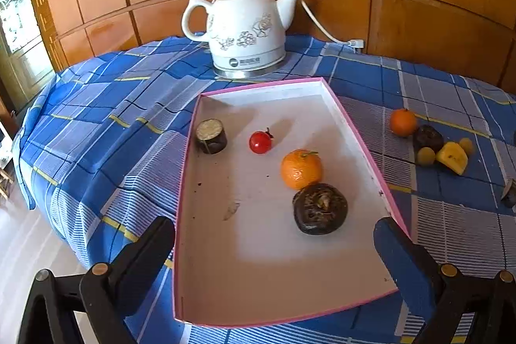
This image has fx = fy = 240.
If you stretched a string from the dark round fruit located at (320, 207) straight to the white floral kettle located at (244, 32), how long would it be (inches)?
12.5 in

Planning a pinch grasp: is the cherry tomato narrower than the 0.62 in finger gap?
No

which one is more distant the white floral kettle or the dark round fruit
The white floral kettle

Need depth of the dark eggplant stub from the camera. Measure in inches.
10.8 in

Identify the one closer to the camera: the pink-rimmed white tray or the cherry tomato.
The pink-rimmed white tray

